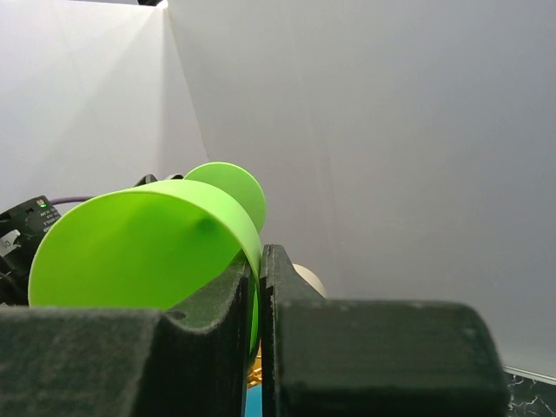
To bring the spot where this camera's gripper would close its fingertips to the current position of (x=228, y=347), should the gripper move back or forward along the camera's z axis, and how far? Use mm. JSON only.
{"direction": "back", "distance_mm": 74}

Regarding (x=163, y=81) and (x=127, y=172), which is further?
(x=163, y=81)

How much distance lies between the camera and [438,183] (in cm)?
67.6

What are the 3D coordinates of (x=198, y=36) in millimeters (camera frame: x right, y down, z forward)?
(-217, -477, 921)

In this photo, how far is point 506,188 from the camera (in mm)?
601

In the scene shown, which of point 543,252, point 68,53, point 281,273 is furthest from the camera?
point 68,53

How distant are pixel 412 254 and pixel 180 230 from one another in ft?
2.253

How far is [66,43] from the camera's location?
775 millimetres

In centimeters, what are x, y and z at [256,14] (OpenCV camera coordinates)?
(-5.2, -46.9, 80.5)

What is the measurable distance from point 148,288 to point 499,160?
63.8cm

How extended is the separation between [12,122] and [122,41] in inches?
13.20

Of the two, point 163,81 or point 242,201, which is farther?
point 163,81

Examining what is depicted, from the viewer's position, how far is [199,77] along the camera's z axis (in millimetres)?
972

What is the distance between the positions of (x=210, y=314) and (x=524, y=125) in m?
0.659

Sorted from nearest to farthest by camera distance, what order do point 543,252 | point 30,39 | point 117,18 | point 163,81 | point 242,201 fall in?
point 242,201 < point 543,252 < point 30,39 < point 117,18 < point 163,81

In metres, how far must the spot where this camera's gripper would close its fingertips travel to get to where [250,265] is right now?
0.031

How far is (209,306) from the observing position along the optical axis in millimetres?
79

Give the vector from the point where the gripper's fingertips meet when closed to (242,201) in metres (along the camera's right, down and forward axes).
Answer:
(-0.021, -0.025, 0.127)

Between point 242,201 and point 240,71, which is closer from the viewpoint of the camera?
point 242,201

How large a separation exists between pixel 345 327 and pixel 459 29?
27.27 inches

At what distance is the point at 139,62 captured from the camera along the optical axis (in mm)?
900

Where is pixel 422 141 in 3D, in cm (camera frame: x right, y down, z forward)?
(28.4, -13.9, 67.0)

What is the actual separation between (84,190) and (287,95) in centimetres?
53.5

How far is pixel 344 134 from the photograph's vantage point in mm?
770

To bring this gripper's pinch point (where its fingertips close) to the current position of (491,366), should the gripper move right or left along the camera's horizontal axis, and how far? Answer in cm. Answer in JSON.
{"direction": "right", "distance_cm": 2.7}

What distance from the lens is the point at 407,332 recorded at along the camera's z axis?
32 millimetres

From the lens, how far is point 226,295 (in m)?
0.086
